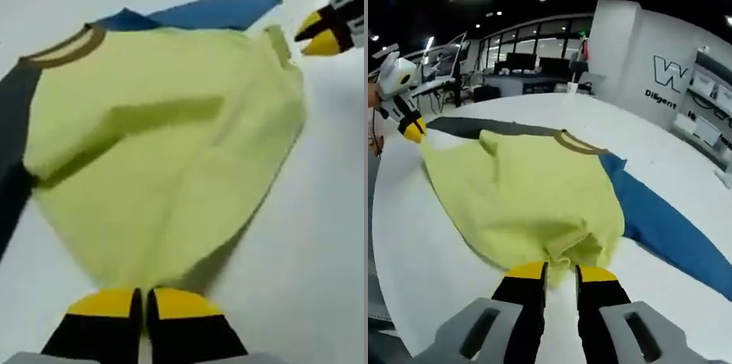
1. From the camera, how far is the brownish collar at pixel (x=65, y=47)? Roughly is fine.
roughly 327 mm
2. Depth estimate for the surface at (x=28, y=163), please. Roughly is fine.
roughly 203 mm
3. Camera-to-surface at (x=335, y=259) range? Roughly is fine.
roughly 193 mm
